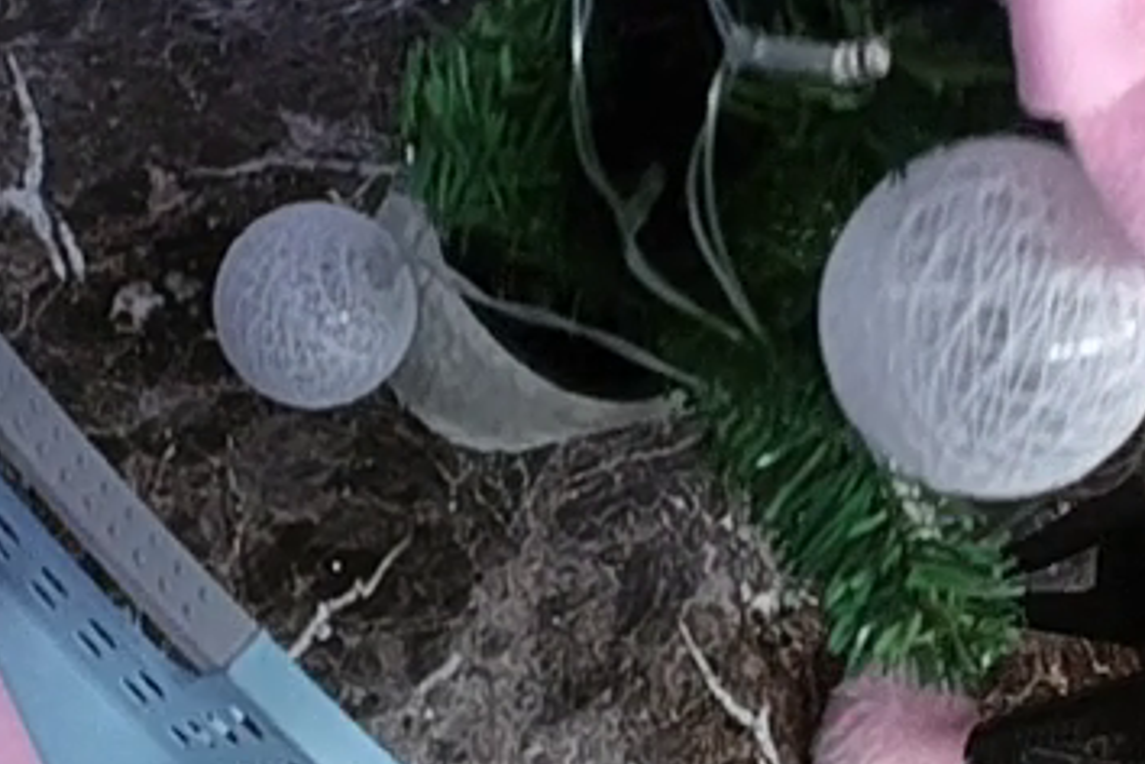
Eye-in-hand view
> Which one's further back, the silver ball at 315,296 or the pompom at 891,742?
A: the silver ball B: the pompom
B: the pompom
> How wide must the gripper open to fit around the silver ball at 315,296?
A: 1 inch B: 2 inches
B: 2 inches
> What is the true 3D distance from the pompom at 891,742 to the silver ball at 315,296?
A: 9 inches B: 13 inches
A: 9 inches
